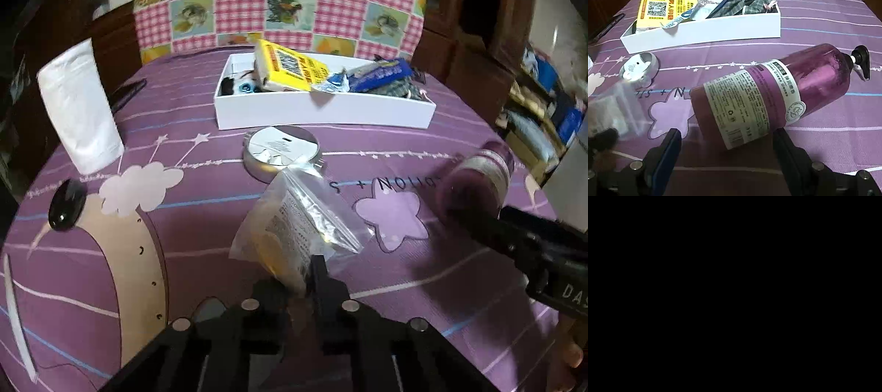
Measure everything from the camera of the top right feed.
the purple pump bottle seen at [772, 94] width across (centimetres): 5.1
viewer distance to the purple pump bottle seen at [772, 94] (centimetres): 11.2
